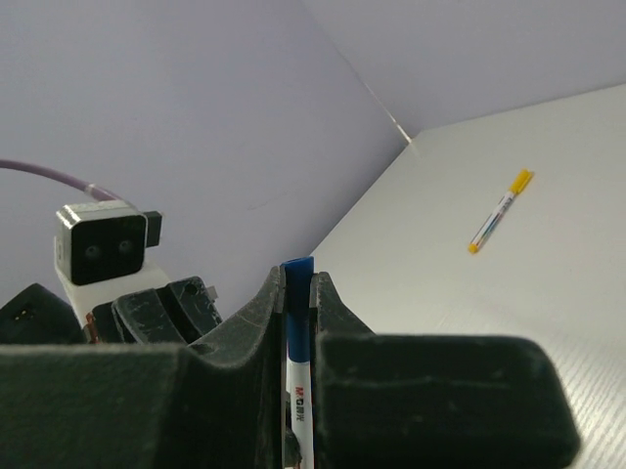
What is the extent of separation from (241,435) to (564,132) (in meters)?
0.598

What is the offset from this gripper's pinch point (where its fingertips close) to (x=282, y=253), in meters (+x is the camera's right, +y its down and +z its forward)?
(-0.079, 0.030, 0.681)

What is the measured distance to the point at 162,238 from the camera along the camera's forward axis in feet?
2.386

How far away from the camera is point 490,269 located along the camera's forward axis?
1.406ft

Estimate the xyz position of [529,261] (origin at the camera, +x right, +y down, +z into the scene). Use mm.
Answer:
(218, 31, 399)

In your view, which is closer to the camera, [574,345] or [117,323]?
[117,323]

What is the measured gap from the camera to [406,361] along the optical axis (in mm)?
33

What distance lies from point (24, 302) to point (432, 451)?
294mm

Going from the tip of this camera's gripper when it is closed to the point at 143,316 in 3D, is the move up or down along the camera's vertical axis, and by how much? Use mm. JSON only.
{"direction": "down", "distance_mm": 28}

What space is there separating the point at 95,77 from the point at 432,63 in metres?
0.602

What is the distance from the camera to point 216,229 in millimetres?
769

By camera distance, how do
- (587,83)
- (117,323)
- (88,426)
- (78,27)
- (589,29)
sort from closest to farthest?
1. (88,426)
2. (117,323)
3. (589,29)
4. (587,83)
5. (78,27)

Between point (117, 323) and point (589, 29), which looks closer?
point (117, 323)

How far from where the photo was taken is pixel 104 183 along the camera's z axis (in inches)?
26.71

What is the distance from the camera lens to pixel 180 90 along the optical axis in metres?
0.721

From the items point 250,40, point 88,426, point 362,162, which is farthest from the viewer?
point 362,162

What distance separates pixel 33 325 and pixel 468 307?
1.245 ft

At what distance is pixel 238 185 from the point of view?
2.558 feet

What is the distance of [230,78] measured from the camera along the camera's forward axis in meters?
0.757

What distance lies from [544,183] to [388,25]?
42.5cm

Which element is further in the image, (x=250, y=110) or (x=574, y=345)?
(x=250, y=110)

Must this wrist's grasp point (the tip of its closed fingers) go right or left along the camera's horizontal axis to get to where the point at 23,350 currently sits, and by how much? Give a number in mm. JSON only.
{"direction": "left", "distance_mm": 23}

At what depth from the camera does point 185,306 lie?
21.9 cm

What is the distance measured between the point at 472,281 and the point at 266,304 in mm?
377

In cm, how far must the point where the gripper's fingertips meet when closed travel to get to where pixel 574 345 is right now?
27.0

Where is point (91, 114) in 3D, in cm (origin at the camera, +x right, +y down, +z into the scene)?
(-39.8, -20.3, 66.1)

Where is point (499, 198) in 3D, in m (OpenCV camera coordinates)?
(0.237, -0.044, 0.508)
